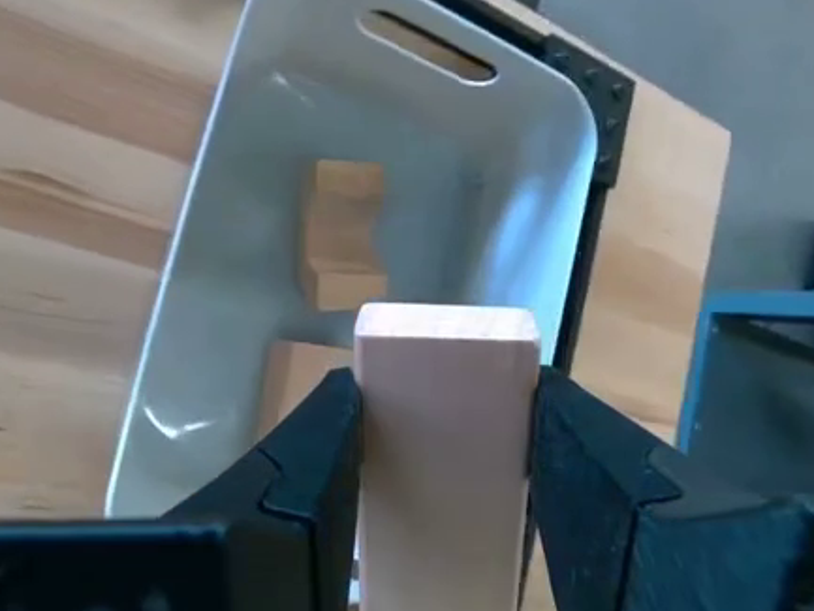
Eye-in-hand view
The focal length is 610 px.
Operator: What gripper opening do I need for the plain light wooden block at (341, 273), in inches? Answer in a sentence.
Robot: From the image, the width of the plain light wooden block at (341, 273) is estimated at 1.1 inches.
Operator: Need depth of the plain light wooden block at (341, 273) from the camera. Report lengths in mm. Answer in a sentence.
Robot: The z-distance from the camera to the plain light wooden block at (341, 273) is 248 millimetres.
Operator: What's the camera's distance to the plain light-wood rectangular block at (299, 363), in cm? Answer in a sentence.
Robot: The z-distance from the camera to the plain light-wood rectangular block at (299, 363) is 24.3 centimetres.
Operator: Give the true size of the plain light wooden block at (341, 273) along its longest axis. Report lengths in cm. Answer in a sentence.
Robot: In real life, the plain light wooden block at (341, 273) is about 5.9 centimetres long.
